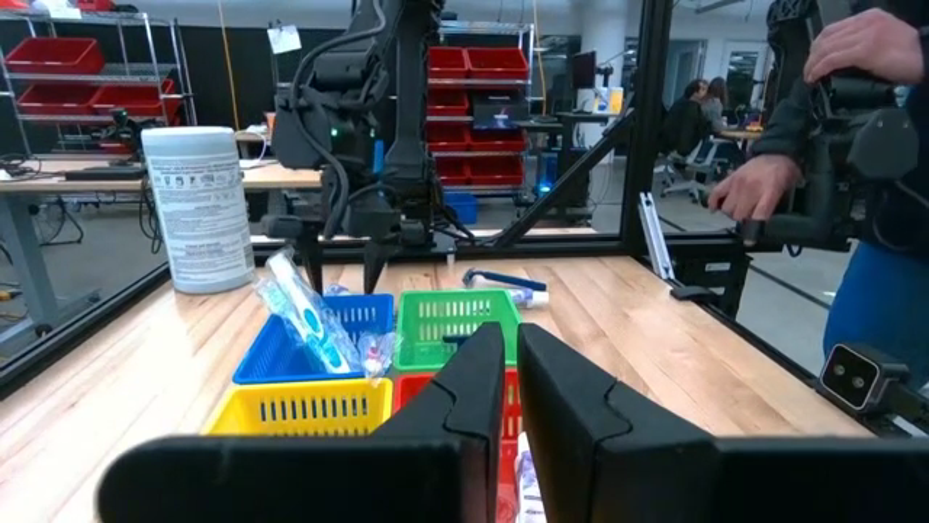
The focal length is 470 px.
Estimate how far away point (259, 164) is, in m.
2.290
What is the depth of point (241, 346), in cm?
49.7
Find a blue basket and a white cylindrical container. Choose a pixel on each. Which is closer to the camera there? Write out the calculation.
Blue basket: pixel (276, 362), depth: about 38.9 cm
White cylindrical container: pixel (192, 153), depth: about 57.4 cm
Comparison: 38.9 < 57.4
Closer: blue basket
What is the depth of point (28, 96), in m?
3.509
